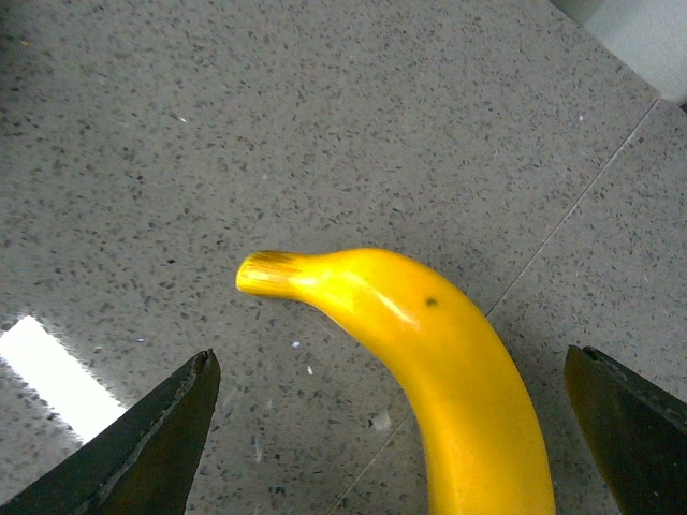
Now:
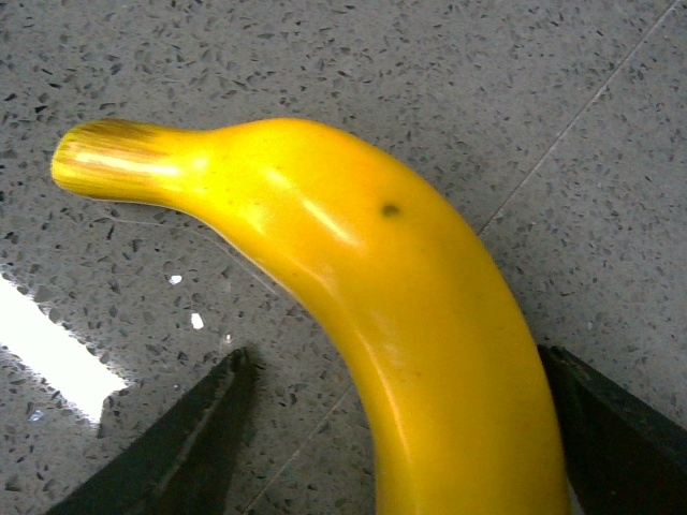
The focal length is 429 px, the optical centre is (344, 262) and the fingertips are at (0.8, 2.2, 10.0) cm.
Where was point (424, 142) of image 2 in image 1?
[450, 250]
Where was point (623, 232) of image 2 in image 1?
[597, 307]
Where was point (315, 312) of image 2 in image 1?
[386, 362]
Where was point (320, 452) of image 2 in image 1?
[388, 460]
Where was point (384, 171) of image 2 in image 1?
[426, 278]
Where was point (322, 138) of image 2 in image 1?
[388, 261]
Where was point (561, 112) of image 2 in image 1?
[545, 225]
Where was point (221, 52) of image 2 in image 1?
[321, 201]
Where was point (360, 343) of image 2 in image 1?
[413, 380]
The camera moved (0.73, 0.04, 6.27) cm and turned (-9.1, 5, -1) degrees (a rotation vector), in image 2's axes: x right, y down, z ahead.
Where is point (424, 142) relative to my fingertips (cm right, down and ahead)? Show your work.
Match in image 1: (450, 250)
Lens distortion: small
Corrected for the turn = (450, 250) rotated by (9.1, -5, 1) degrees = (413, 183)
Disparity in y = 183 - 142 = 41 px
Pixels from centre = 183 - 262 = -79 px
Depth = (focal length · move down - pixels from centre · move ahead) / disparity = (429 · 0.04 - (-79) · 6.27) / 41 = (17.16 - (-495.33)) / 41 = 512.49 / 41 = 12.5 cm
Right of the camera = (x - centre x) · depth / focal length = (424 - 344) · 12.5 / 429 = 2.3 cm
Down from the camera = (y - centre y) · depth / focal length = (142 - 262) · 12.5 / 429 = -3.5 cm
Offset = (right, down, depth) - fingertips = (2.3, -3.5, 12.5) - (0.8, 2.2, 10.0) = (1.5, -5.7, 2.5) cm
Between the fingers? no
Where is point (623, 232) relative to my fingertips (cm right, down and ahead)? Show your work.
Match in image 1: (597, 307)
Lens distortion: small
Corrected for the turn = (597, 307) rotated by (9.1, -5, 1) degrees = (548, 242)
Disparity in x = 548 - 623 = -75 px
Pixels from centre = 548 - 344 = 204 px
Depth = (focal length · move right - pixels from centre · move ahead) / disparity = (429 · 0.73 - 204 · 6.27) / (-75) = (313.17 - 1279.08) / (-75) = -965.91 / (-75) = 12.9 cm
Right of the camera = (x - centre x) · depth / focal length = (623 - 344) · 12.9 / 429 = 8.4 cm
Down from the camera = (y - centre y) · depth / focal length = (232 - 262) · 12.9 / 429 = -0.9 cm
Offset = (right, down, depth) - fingertips = (8.4, -0.9, 12.9) - (0.8, 2.2, 10.0) = (7.6, -3.1, 2.9) cm
Between the fingers? no
